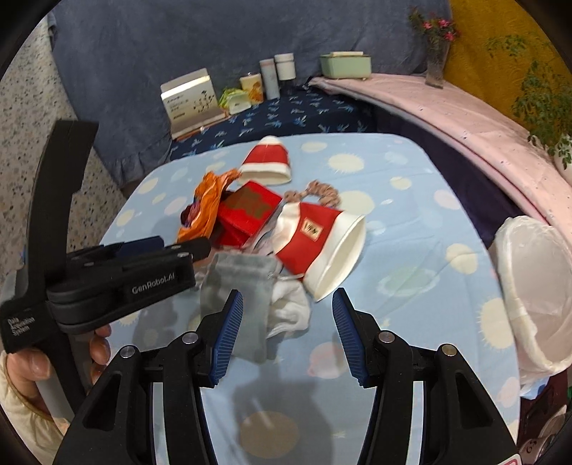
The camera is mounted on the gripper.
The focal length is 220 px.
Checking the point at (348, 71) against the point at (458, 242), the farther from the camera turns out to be the point at (348, 71).
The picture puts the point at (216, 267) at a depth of 19 cm.
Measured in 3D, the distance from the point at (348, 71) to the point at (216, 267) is 89 cm.
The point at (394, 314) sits 18 cm from the camera.
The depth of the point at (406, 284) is 20 cm.
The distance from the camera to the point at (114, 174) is 69 cm.
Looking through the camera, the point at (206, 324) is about 9 cm away.
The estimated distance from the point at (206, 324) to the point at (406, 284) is 19 cm.
